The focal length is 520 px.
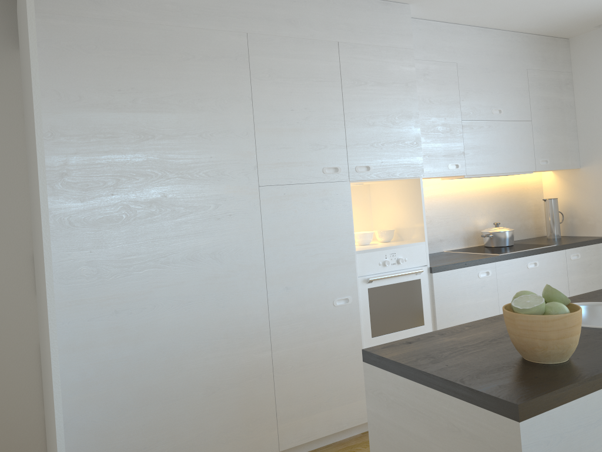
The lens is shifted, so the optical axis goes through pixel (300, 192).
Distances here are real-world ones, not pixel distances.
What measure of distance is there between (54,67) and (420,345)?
1.99 m

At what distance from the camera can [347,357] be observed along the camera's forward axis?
308cm

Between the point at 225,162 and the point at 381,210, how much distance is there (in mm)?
1485

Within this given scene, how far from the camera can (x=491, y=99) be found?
4087 mm

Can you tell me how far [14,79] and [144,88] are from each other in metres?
0.84

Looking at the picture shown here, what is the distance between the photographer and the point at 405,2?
3424 millimetres

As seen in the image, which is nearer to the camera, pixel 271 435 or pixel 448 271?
pixel 271 435

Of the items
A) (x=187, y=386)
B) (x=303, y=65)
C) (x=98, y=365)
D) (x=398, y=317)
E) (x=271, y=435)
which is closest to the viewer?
(x=98, y=365)

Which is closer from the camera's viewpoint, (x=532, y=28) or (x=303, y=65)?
(x=303, y=65)

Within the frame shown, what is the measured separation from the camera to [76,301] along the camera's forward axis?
93.9 inches

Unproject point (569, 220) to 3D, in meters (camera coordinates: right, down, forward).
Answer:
(2.43, 0.25, 4.71)

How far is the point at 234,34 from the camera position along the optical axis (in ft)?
9.33

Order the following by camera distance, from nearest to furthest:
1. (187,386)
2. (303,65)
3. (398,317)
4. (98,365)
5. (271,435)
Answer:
(98,365), (187,386), (271,435), (303,65), (398,317)

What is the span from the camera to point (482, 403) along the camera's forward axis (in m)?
1.26

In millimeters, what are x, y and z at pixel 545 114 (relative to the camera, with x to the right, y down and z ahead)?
(2064, -664, 4396)

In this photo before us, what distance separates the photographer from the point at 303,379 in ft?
9.61

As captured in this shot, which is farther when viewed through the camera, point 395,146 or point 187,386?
point 395,146

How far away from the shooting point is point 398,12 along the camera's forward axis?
341cm

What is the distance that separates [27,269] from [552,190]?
4.35 metres

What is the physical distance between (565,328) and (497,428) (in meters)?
0.34

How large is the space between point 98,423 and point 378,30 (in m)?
2.70

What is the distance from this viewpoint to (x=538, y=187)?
4899 millimetres

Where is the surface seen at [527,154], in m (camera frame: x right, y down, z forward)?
(1.86, -0.32, 4.26)
